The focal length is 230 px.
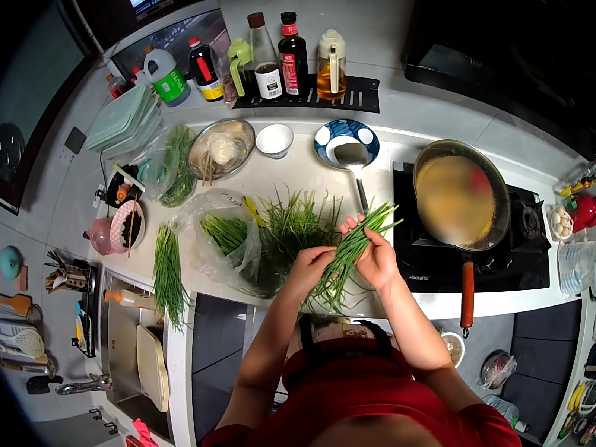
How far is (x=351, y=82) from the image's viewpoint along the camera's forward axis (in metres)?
0.540

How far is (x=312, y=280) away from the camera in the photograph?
38.8 cm

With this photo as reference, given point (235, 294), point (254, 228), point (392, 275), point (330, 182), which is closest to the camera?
point (392, 275)

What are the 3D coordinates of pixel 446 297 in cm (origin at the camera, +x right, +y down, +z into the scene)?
(43.7, 22.3, 55.1)

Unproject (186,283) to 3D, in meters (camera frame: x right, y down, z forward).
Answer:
(-0.367, 0.190, 0.666)

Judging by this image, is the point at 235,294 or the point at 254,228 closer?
the point at 254,228

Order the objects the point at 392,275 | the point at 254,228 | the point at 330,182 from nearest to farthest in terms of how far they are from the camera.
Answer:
the point at 392,275 < the point at 254,228 < the point at 330,182

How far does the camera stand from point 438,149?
52.6 cm

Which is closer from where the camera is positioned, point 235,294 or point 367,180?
point 235,294

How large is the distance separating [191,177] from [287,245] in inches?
16.60

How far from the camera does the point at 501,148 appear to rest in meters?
0.614

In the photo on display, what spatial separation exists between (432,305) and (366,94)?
63.9 cm

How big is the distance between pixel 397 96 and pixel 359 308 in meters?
0.634

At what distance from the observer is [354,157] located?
0.650m

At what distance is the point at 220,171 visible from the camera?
2.615ft

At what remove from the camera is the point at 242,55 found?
440 millimetres

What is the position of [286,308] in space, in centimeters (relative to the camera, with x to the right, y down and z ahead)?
(-2.1, 14.3, 36.8)

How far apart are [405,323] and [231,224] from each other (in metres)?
0.555

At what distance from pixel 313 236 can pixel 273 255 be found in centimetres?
12.5

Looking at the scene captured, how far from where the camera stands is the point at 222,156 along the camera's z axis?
2.500ft

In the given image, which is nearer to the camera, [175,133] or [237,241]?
[237,241]

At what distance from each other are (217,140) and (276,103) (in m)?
0.290

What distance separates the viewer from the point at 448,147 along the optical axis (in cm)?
51.6
